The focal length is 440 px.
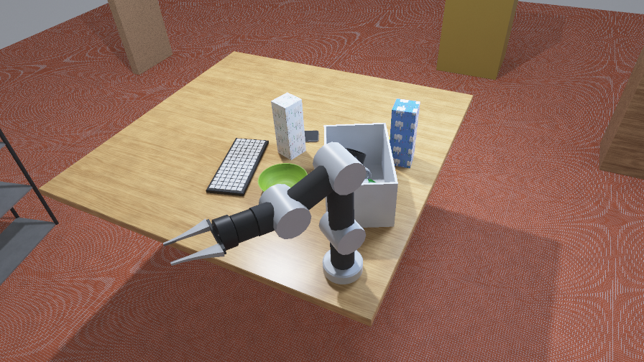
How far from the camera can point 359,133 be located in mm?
1452

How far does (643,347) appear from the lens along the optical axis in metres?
1.872

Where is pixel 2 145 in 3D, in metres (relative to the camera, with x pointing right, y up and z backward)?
(-1.588, 0.177, -2.201)

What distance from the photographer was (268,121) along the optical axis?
1.786m

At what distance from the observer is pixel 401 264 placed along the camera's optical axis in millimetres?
2262

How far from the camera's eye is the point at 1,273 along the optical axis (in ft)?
7.625

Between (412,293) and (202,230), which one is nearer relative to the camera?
(202,230)

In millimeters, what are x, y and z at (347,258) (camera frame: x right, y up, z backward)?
(65, -198, -1132)

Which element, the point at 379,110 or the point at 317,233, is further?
the point at 379,110

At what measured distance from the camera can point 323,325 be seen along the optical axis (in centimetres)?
201.8

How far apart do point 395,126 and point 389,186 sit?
0.966ft

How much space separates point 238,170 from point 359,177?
677 millimetres

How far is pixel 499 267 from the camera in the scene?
2.221m

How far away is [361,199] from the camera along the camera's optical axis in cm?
124.4

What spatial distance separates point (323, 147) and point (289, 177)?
1.764ft

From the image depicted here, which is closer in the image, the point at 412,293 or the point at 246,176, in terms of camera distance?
the point at 246,176

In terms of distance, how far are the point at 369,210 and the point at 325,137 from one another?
0.280m
